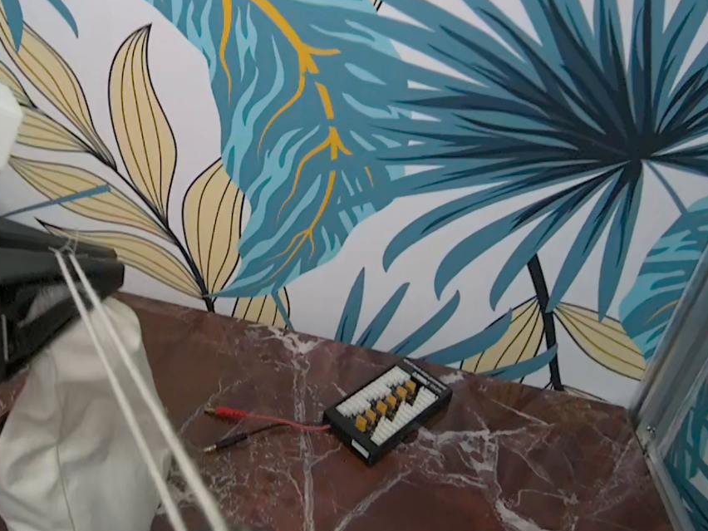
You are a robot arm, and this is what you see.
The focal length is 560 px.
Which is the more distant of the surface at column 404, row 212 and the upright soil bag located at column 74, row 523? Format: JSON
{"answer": "surface at column 404, row 212"}
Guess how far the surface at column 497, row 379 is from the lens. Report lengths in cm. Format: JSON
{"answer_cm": 74.9}
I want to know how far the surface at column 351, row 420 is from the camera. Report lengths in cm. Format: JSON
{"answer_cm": 61.8}
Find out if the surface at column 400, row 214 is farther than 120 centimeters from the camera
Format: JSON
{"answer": false}
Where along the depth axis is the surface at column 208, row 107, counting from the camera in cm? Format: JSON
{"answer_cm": 63.2}
